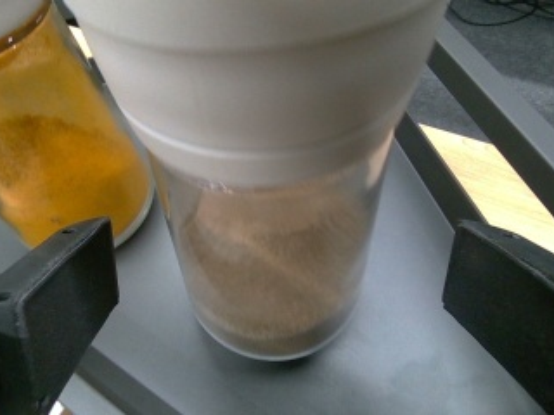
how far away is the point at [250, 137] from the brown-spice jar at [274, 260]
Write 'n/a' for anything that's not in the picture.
1.7 inches.
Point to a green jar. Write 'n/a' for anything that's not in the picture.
n/a
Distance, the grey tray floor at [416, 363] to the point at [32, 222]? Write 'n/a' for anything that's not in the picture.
7.0 inches.
